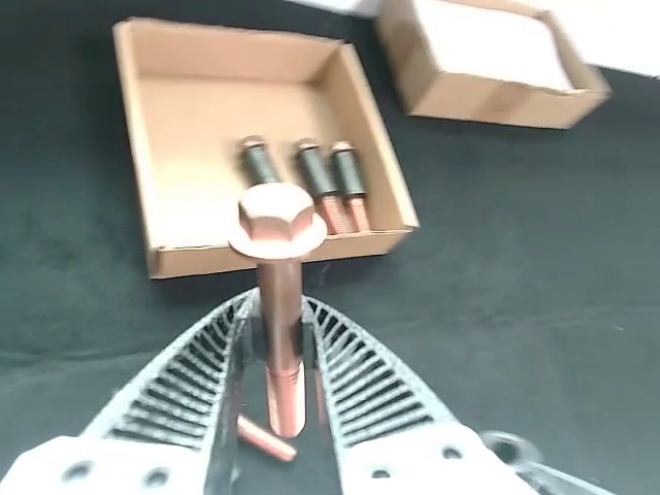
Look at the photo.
Which object lies further away from the lens, the copper bolt seen at (275, 236) or the spot at (106, 274)? Answer: The spot at (106, 274)
Check which of the spot at (118, 303) and the spot at (529, 156) is farther from the camera. Answer: The spot at (529, 156)
How far back from the lens is the spot at (202, 33)? Report lengths in metres. Answer: Roughly 0.278 metres
